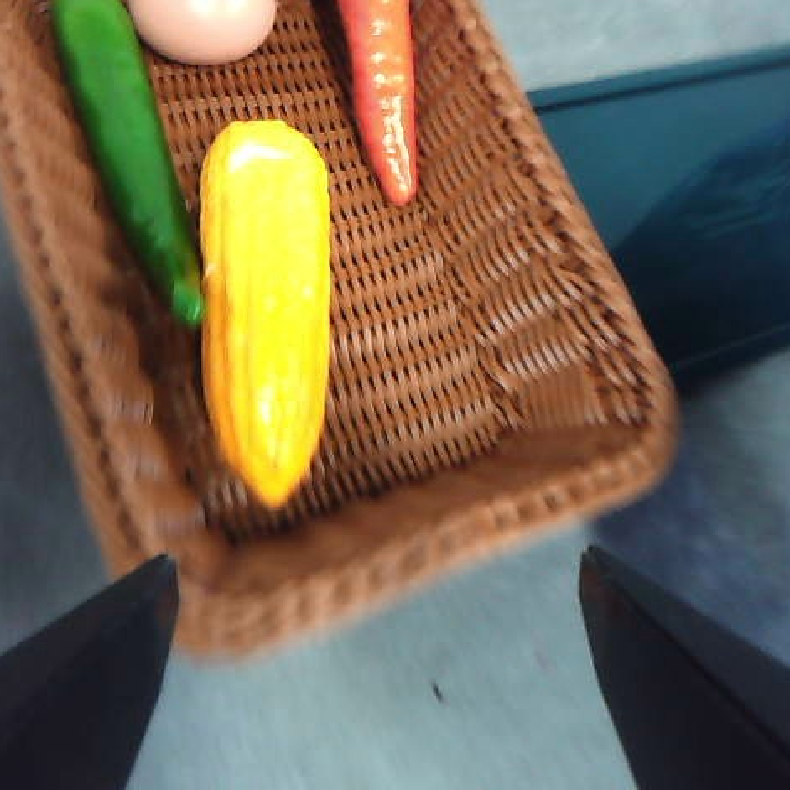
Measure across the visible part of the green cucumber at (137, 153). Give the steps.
Physical size ≈ 2.7 cm
Endpoints: (96, 166), (167, 145)
Apparent size = √((167 − 96)² + (166 − 145)²) = 74 px
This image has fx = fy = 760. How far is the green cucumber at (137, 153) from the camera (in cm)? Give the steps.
Distance = focal length × physical size / apparent size = 760 × 2.7 / 74 = 27.7 cm
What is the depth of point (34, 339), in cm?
29.6
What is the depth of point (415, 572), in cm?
23.2
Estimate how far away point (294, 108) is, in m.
0.345
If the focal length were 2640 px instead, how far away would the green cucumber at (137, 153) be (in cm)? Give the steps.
Distance = focal length × physical size / apparent size = 2640 × 2.7 / 74 = 96.3 cm
